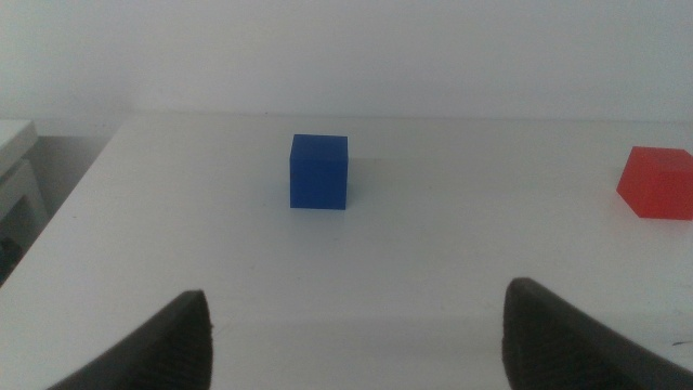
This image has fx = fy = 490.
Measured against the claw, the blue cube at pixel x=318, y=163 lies left.
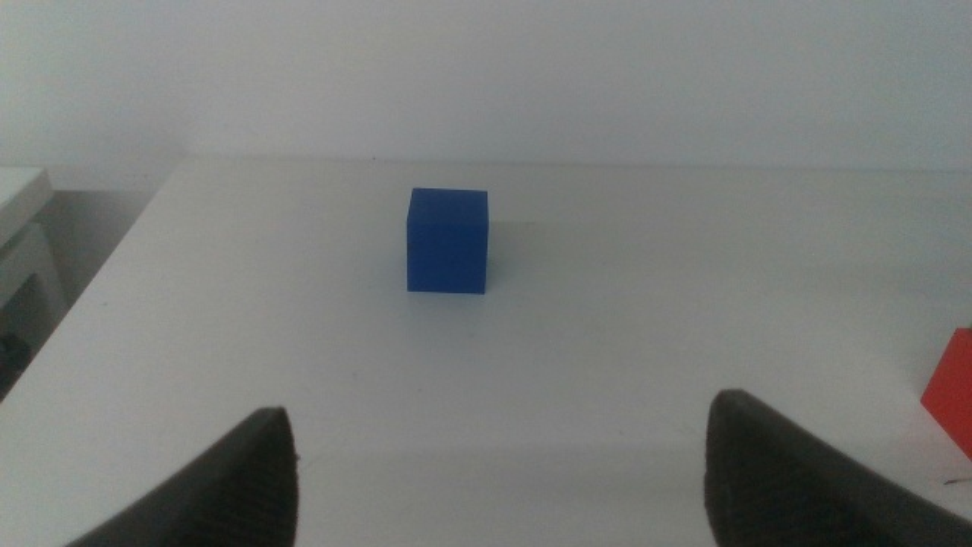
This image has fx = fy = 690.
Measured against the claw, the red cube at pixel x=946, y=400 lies right.
